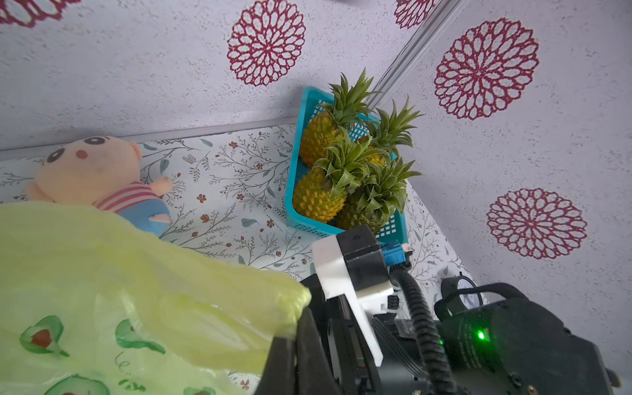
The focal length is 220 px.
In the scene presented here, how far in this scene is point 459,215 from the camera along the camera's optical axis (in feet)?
2.21

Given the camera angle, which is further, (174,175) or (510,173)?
(510,173)

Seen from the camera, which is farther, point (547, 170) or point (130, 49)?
point (547, 170)

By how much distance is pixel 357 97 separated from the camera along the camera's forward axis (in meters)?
0.43

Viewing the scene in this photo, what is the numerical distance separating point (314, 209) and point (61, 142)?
17.40 inches

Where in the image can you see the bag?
[154,290]

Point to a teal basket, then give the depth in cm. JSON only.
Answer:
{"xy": [293, 178], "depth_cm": 40.3}

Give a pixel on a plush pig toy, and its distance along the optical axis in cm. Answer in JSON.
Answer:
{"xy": [92, 171], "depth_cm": 29.1}

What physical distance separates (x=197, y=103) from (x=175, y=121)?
2.25 inches

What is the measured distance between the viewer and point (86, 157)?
0.30 metres

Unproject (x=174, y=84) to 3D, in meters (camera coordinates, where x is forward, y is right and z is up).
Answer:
(0.395, -0.225, 0.187)

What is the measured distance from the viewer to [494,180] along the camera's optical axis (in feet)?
1.91

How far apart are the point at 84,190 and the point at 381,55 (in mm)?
724

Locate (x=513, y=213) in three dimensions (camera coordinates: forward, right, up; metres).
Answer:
(0.570, 0.551, -0.042)

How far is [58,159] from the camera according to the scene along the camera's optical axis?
0.910ft

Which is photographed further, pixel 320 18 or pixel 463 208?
pixel 463 208

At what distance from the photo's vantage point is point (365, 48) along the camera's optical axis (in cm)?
57.7

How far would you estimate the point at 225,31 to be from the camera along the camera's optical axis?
367mm

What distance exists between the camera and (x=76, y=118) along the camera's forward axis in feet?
1.16

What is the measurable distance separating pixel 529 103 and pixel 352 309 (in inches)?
25.66
